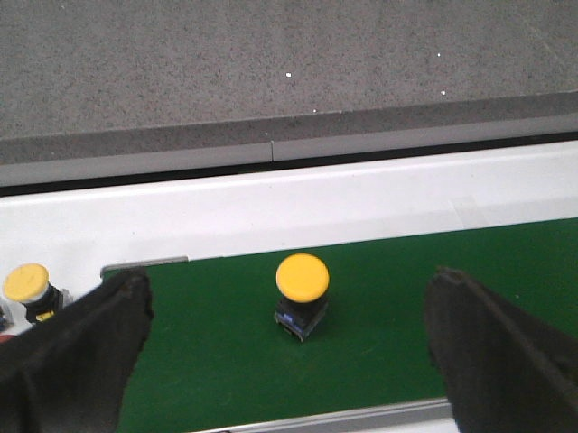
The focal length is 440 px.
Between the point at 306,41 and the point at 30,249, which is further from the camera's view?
the point at 306,41

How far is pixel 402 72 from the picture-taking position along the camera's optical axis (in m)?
0.552

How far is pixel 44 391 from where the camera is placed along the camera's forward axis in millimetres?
69

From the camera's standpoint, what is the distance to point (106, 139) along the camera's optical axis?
1.632 feet

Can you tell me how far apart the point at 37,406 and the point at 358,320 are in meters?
0.328

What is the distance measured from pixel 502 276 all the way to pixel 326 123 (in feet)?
0.808

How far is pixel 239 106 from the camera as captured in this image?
0.513 metres

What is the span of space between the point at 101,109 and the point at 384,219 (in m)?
0.351

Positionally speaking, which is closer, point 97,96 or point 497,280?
point 497,280

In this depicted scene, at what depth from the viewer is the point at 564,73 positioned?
54.6 centimetres

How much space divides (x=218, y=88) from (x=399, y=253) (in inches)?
11.45

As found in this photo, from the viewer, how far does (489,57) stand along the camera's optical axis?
1.870 feet

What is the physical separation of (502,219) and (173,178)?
40.4 centimetres

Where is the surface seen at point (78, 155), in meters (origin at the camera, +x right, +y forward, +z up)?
(-0.243, 0.512, 0.047)

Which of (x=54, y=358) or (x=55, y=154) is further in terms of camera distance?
(x=55, y=154)

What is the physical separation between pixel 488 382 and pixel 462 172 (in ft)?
1.720

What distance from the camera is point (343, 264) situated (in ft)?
1.337

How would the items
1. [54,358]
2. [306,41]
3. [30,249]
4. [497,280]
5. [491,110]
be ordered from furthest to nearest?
1. [306,41]
2. [491,110]
3. [30,249]
4. [497,280]
5. [54,358]

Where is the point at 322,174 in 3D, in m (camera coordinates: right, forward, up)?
(0.043, 0.570, 0.028)

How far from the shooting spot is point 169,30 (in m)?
0.621

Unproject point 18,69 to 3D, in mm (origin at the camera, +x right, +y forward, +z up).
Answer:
(-342, 563, 161)

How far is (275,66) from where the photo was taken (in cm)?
56.5

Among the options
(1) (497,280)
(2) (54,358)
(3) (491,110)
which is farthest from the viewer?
(3) (491,110)
